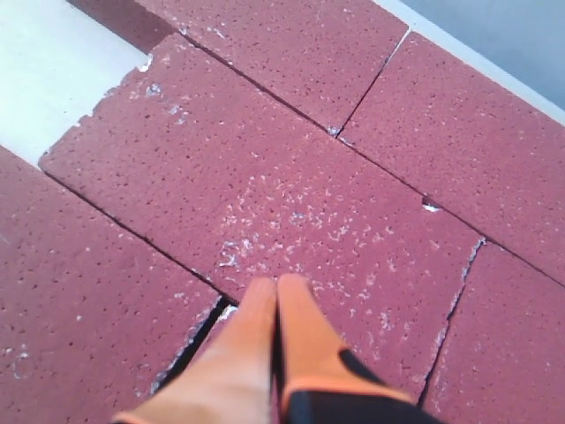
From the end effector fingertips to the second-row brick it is 14 cm.
